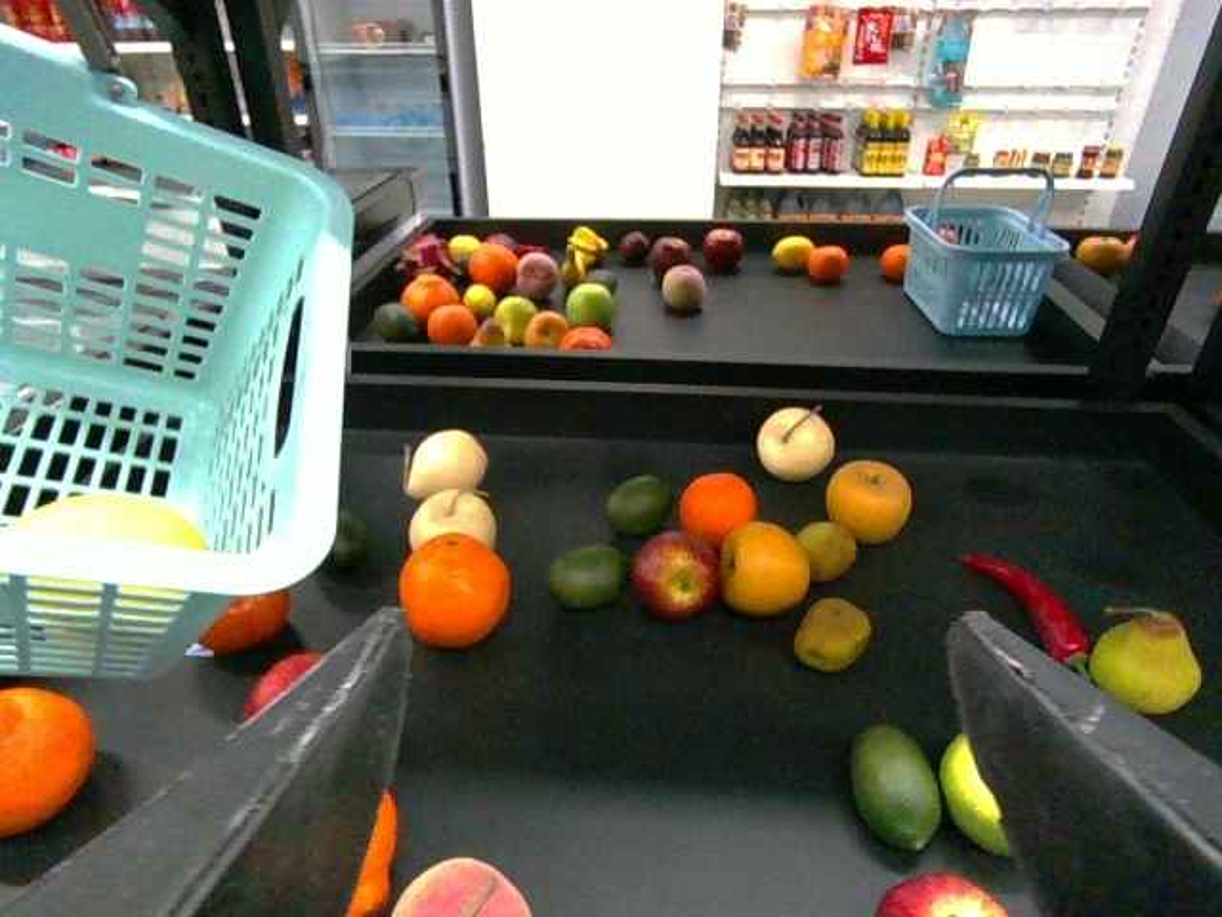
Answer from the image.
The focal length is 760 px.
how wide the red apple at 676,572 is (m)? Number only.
0.081
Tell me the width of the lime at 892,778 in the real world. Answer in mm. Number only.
58
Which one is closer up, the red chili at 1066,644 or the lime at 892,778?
lime
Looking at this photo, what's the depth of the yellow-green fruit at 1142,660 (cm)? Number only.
60.3
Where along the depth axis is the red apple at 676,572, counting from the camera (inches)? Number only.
27.1
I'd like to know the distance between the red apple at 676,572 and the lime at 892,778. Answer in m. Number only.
0.247
